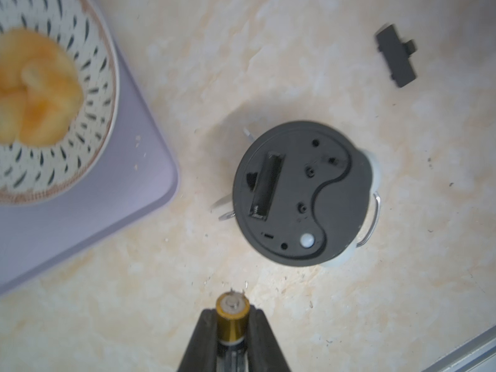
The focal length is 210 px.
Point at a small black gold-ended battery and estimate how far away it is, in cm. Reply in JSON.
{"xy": [232, 302], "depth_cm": 8.3}
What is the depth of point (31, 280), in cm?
22.9
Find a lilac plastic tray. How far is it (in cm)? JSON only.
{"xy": [0, 243], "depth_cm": 22.4}
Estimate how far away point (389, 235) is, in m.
0.23
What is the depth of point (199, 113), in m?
0.22
